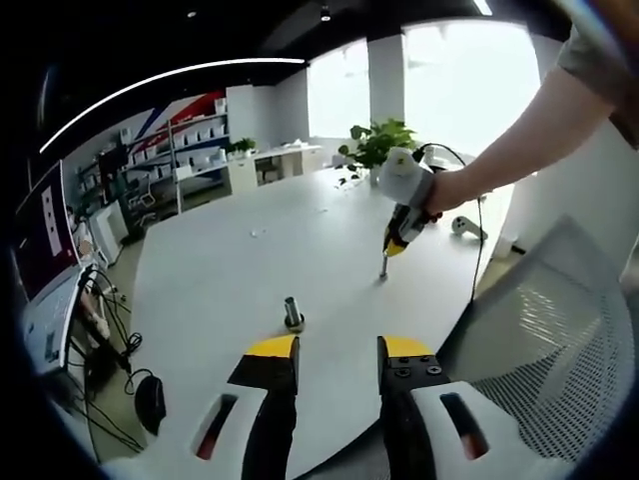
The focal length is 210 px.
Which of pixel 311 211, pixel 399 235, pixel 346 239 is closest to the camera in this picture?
pixel 399 235

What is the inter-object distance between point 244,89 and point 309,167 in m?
3.486

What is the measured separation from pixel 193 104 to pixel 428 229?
5960 millimetres

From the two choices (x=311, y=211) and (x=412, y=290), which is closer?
(x=412, y=290)

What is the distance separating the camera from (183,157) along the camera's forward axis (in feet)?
12.376

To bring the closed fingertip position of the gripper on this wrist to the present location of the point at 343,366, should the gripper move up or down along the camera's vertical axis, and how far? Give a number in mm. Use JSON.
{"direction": "down", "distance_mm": 132}

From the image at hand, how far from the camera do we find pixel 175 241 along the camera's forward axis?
2.109 ft

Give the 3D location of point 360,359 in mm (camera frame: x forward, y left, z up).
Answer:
(288, -40, -175)

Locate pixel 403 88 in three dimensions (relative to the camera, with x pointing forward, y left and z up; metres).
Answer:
(2.106, -0.902, 2.020)

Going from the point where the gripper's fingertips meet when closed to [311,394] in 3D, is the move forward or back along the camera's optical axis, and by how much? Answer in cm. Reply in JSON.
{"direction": "forward", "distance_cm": 11.5}

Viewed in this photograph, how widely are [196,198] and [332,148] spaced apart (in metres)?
3.041

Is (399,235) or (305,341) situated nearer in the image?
(305,341)

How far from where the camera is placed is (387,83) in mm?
2227

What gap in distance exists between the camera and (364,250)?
544 millimetres

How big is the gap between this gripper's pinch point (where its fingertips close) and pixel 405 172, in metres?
0.224

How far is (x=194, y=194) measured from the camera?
402.0 centimetres

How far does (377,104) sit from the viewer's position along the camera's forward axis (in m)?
2.515

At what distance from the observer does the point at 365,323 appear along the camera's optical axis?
13.74 inches

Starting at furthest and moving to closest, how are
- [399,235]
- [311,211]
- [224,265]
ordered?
1. [311,211]
2. [224,265]
3. [399,235]

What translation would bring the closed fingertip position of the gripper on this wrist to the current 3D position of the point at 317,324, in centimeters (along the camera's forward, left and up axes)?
(22.7, 2.8, -9.0)

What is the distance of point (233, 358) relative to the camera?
28.4 cm

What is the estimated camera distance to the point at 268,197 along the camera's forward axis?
3.198ft

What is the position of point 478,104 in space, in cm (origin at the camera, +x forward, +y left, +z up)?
(157.1, -161.8, 156.3)

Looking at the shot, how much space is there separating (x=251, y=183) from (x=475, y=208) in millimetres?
2864

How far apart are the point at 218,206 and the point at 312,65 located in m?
4.418

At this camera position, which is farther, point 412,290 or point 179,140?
point 179,140

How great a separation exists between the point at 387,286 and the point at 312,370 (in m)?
0.232
